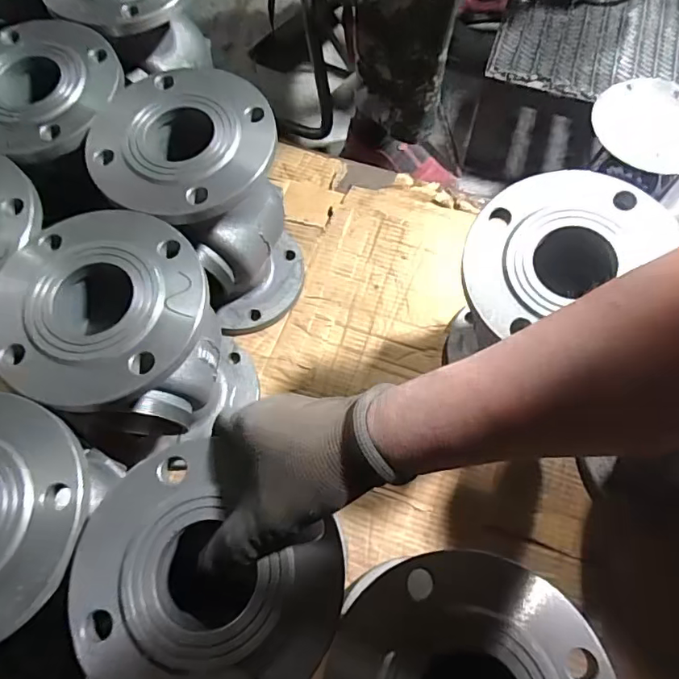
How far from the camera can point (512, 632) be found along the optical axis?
31.5 centimetres

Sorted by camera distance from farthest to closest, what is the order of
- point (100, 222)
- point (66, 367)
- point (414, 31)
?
point (414, 31)
point (100, 222)
point (66, 367)

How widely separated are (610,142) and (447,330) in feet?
1.12

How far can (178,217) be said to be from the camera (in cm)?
44.9

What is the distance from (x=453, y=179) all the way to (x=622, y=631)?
74.9 cm

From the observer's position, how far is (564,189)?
44.2cm

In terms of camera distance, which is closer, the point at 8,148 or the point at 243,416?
the point at 243,416

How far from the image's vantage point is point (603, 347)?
239 millimetres

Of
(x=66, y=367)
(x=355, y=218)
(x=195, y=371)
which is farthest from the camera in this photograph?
(x=355, y=218)

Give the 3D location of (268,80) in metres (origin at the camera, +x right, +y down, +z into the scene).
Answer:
(-0.158, -0.573, 1.131)

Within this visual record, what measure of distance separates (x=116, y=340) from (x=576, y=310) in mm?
328

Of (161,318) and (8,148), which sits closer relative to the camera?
(161,318)

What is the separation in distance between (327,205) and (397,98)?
0.19 meters

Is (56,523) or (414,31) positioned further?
(414,31)

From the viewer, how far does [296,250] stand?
0.73 m

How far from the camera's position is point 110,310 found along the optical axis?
482 mm

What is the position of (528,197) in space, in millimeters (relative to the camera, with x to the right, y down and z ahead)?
(163, -122, 442)

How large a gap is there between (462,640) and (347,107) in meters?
0.97

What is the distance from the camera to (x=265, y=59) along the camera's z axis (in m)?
1.12

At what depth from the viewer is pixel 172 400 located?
48.2 cm

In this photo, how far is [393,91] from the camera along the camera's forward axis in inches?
29.93

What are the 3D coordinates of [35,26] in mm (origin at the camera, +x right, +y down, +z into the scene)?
(-322, -332, 543)

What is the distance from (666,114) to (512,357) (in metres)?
0.66
